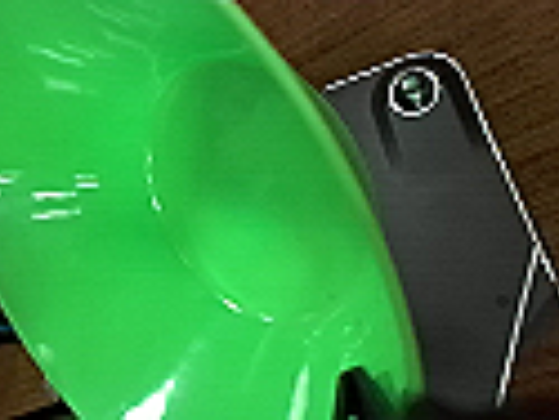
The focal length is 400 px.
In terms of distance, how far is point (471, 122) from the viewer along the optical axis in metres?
0.413

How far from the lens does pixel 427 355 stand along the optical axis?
386mm

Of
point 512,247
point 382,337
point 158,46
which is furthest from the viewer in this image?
point 512,247

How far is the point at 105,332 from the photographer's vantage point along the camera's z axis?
19.1 centimetres

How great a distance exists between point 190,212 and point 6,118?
0.279 feet

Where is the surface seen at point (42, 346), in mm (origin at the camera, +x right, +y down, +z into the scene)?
(-108, 63, 193)

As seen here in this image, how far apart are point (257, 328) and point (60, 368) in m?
0.091

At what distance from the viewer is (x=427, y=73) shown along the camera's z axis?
0.437 m

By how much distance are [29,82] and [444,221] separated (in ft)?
1.174

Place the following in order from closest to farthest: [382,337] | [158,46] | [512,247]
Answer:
[382,337] < [158,46] < [512,247]

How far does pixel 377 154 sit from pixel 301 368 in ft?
1.066

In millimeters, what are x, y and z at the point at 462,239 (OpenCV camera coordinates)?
(181, 29, 388)

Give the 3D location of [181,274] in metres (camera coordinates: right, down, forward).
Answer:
(-0.047, 0.031, 0.200)

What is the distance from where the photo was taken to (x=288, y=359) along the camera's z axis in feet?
0.572

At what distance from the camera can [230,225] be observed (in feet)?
0.609

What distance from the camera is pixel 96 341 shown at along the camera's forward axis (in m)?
0.190

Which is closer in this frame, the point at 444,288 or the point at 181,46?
the point at 181,46

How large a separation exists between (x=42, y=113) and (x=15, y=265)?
2.79 inches

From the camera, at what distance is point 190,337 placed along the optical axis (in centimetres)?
19.1

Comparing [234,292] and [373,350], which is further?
[234,292]

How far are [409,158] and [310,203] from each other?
302 millimetres

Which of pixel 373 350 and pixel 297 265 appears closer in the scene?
pixel 373 350

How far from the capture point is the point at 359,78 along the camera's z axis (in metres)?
0.485
